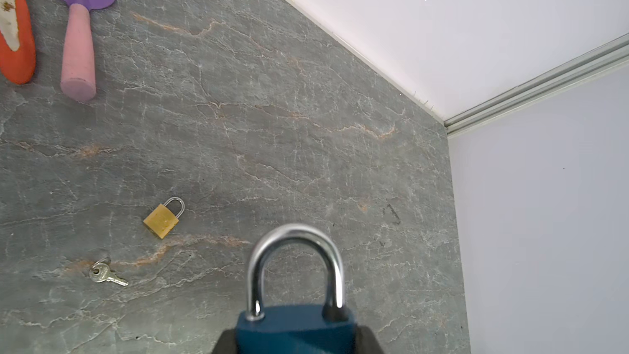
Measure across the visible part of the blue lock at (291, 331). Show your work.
Real size ~ 3.5 cm
Edge pixels: (236, 331), (354, 331)
Size in pixels = 354 - 236 = 118 px
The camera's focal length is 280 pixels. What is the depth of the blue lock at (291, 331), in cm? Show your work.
Distance = focal length * real size / size in pixels = 280 * 3.5 / 118 = 8.3 cm
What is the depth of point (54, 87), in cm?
26.9
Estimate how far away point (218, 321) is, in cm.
29.9
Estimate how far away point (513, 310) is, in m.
0.537
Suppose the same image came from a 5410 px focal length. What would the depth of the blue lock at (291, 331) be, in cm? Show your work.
Distance = focal length * real size / size in pixels = 5410 * 3.5 / 118 = 160.5 cm
